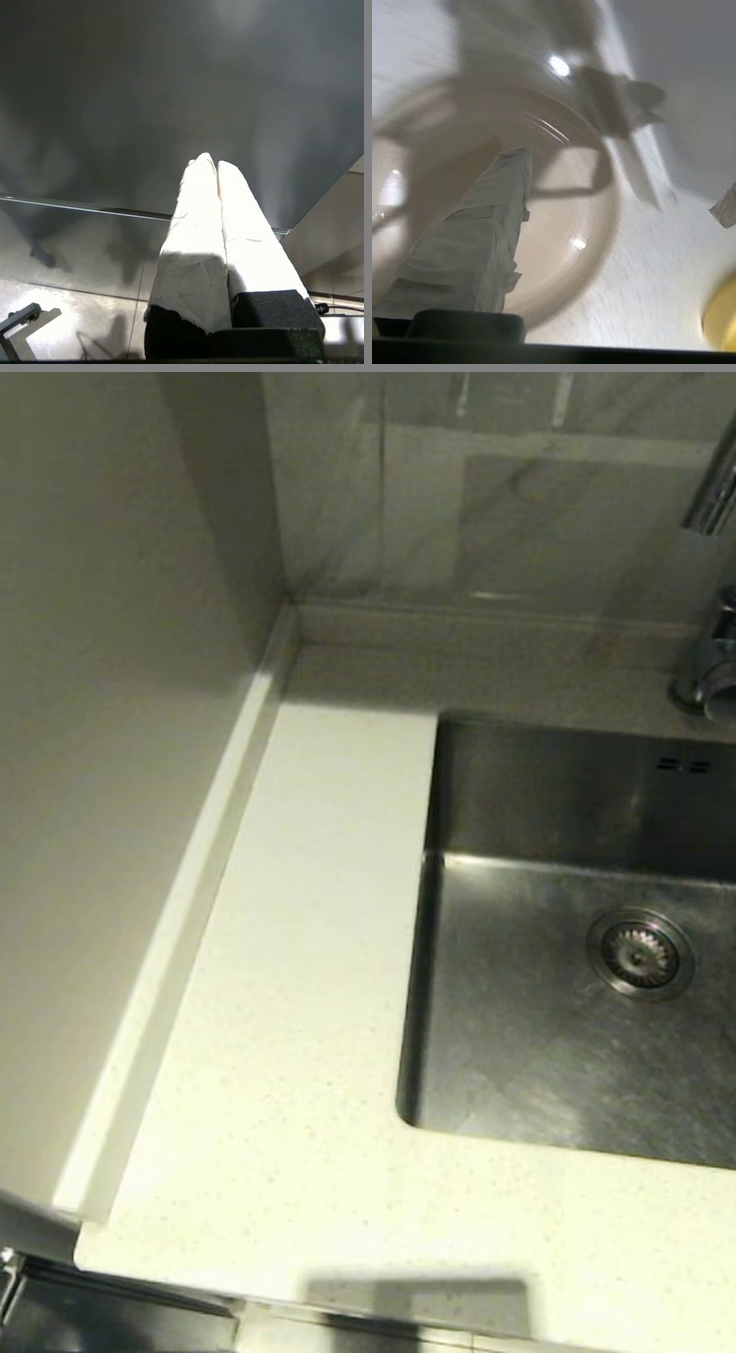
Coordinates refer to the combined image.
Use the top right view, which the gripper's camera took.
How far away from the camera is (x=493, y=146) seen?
10.21 inches

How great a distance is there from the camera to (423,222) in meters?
0.257

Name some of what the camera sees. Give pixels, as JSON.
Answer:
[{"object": "cream plate", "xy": [563, 237]}]

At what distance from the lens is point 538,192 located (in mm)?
282

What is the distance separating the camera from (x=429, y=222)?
259 mm
